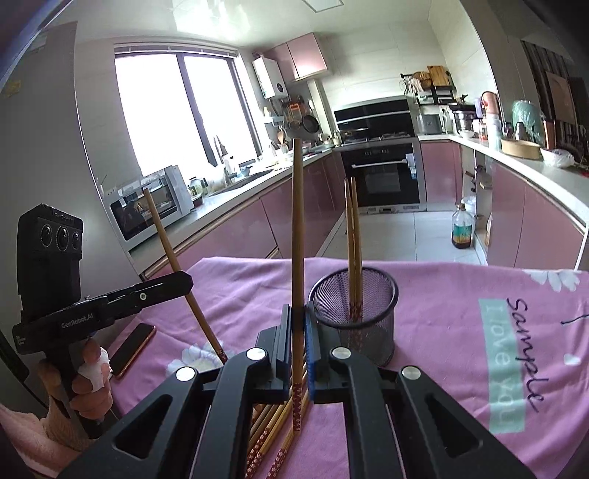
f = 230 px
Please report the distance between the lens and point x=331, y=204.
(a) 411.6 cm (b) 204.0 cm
(b)
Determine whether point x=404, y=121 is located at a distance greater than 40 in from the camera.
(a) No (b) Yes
(b)
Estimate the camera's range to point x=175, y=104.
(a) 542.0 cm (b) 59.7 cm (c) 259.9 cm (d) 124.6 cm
(d)
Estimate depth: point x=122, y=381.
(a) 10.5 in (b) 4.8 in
(a)
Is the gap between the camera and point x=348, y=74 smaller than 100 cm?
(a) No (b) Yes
(a)
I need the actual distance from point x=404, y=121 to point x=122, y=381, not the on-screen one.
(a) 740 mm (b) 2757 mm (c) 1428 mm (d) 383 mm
(b)
